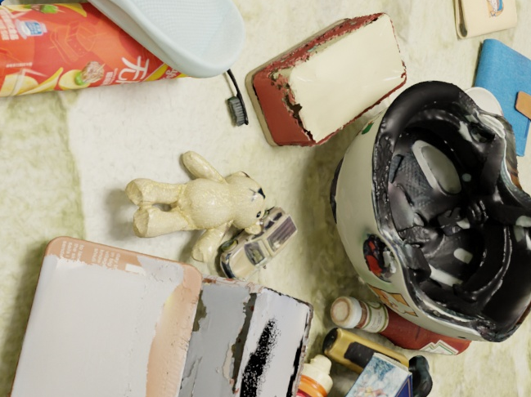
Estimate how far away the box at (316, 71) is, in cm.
76.4
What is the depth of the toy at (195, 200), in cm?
67.6
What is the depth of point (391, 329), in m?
0.827
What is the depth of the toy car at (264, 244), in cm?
74.0
